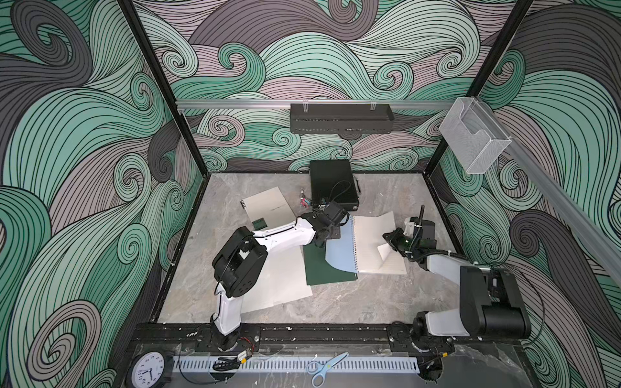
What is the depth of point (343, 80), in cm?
91.7
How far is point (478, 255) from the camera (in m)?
0.928
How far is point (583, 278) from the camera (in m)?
0.577
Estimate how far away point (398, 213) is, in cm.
107.9
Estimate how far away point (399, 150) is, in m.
1.179
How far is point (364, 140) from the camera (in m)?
1.141
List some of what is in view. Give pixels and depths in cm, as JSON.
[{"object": "black case", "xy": [326, 175], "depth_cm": 116.6}]
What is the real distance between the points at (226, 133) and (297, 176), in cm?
40.1
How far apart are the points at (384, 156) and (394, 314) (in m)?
0.740
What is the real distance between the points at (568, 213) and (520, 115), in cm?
33.8
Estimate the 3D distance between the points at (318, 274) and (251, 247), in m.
0.440
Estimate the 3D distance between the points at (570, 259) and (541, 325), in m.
0.226
